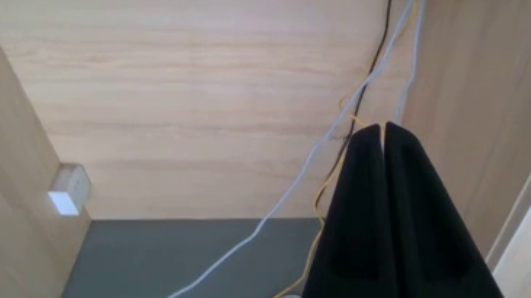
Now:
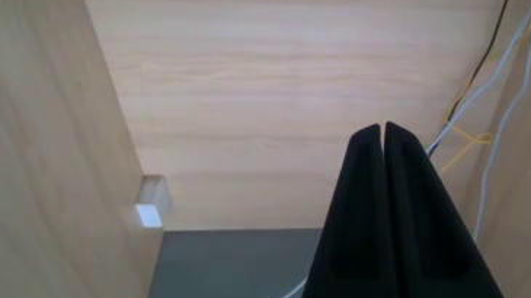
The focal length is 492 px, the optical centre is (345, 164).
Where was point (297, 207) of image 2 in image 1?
[218, 196]
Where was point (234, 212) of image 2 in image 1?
[160, 202]
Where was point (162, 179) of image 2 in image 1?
[79, 167]
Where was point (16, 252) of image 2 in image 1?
out of view
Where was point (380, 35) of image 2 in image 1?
[273, 23]
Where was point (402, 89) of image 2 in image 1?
[305, 78]
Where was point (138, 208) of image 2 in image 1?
[52, 196]
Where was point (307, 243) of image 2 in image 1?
[232, 233]
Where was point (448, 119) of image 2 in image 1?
[359, 110]
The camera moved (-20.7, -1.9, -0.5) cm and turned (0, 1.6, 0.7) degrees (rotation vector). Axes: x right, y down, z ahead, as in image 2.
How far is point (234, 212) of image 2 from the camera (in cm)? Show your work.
Same point in image 1: (160, 202)
Lens distortion: small
Without the rotation = (160, 202) rotated by (0, -1.6, -0.7) degrees = (145, 205)
Disparity in x = 145 − 234 = -89 px
Pixels from centre = 145 − 345 = -200 px
Depth = (focal length × move right − pixels from centre × move ahead) / disparity = (492 × (-20.7) − (-200) × (-0.5)) / (-89) = (-10184.4 − 100) / (-89) = -10284.4 / (-89) = 115.6 cm
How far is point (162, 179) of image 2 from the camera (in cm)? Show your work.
Same point in image 1: (79, 167)
Lens distortion: small
Without the rotation = (79, 167) rotated by (0, -1.6, -0.7) degrees = (61, 170)
Disparity in x = 61 − 162 = -101 px
Pixels from centre = 61 − 345 = -284 px
Depth = (focal length × move right − pixels from centre × move ahead) / disparity = (492 × (-20.7) − (-284) × (-0.5)) / (-101) = (-10184.4 − 142) / (-101) = -10326.4 / (-101) = 102.2 cm
